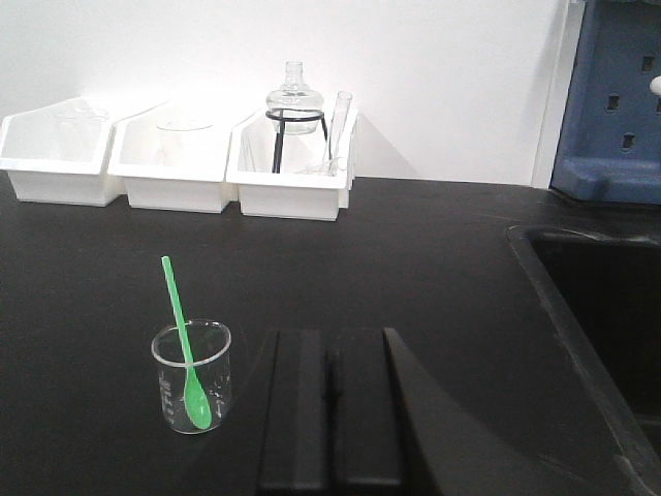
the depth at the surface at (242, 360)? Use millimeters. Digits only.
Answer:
409
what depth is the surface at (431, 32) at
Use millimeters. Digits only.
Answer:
777
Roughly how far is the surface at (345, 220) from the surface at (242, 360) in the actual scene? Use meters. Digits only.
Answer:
0.313
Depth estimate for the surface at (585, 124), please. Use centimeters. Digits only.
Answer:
77.4
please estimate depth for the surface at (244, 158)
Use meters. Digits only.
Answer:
0.687
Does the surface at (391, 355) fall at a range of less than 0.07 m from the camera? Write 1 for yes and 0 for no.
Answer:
0
